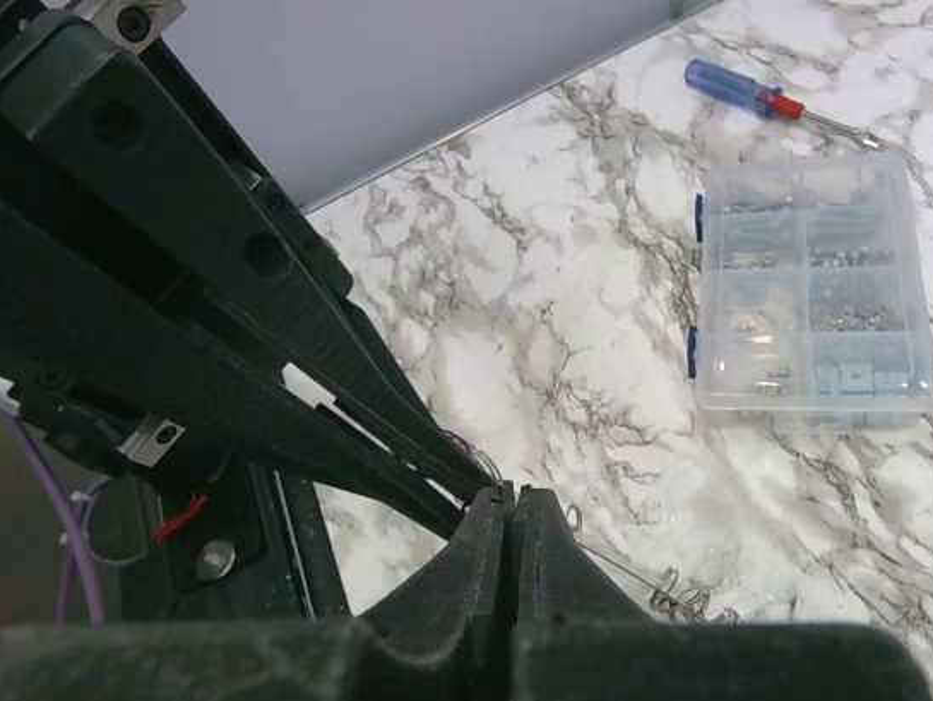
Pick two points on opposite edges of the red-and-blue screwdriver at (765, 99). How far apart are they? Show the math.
Physical size ≈ 18.6 cm
Opposite edges: (685, 70), (884, 144)
Apparent size = √((884 - 685)² + (144 - 70)²) = 212 px
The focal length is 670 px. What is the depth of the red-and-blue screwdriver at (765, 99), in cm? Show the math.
Depth = focal length · physical size / apparent size = 670 · 18.6 / 212 = 58.8 cm
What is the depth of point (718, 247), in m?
0.46
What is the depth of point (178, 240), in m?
0.12
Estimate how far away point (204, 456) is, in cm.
48.6
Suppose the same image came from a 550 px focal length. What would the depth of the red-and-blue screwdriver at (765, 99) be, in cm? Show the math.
Depth = focal length · physical size / apparent size = 550 · 18.6 / 212 = 48.3 cm
